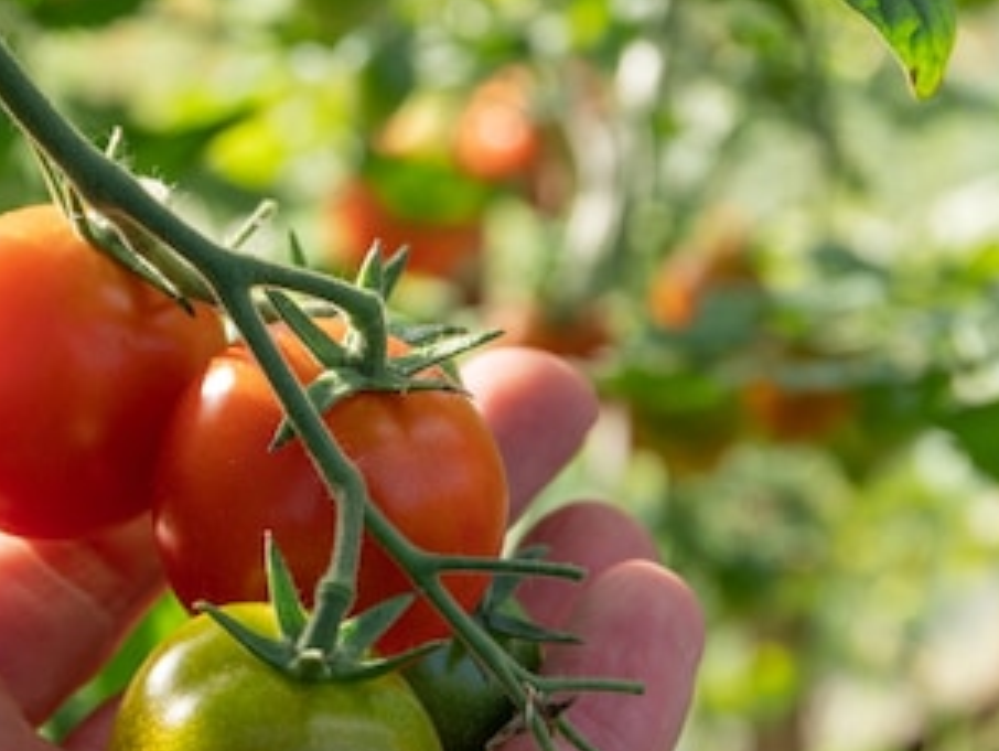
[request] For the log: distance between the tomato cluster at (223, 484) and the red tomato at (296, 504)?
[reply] 0.8cm
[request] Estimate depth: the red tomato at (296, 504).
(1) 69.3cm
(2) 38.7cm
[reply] 2
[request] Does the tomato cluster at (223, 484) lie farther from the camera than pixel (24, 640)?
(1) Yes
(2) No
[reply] 2
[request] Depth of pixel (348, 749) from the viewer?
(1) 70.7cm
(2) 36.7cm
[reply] 2
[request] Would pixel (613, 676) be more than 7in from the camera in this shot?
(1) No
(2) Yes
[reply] 2
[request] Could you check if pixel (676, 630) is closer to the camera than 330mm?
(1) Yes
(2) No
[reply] 2
